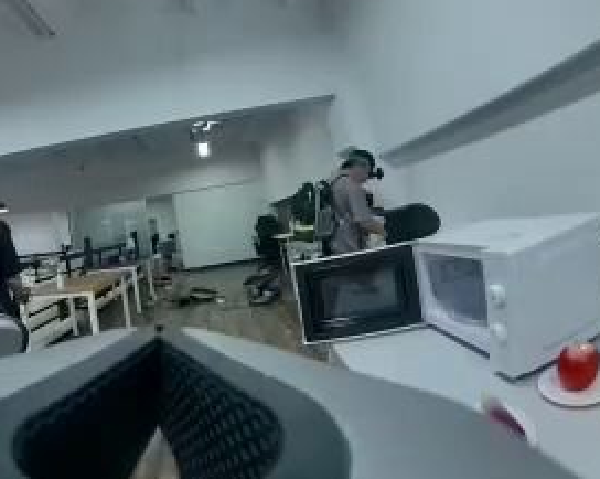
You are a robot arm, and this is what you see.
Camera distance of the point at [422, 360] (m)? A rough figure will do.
0.9 meters.
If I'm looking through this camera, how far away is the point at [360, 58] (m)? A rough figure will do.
2.8 meters.
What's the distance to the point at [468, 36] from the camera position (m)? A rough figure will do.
1.7 meters.
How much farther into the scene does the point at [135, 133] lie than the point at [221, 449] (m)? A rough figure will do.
2.7 meters.
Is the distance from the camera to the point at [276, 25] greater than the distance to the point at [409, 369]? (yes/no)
Yes.
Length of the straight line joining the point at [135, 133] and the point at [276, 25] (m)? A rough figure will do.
1.8 meters.
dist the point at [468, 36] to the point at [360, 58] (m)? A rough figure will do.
1.3 meters.
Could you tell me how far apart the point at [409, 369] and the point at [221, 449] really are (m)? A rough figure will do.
0.8 meters.
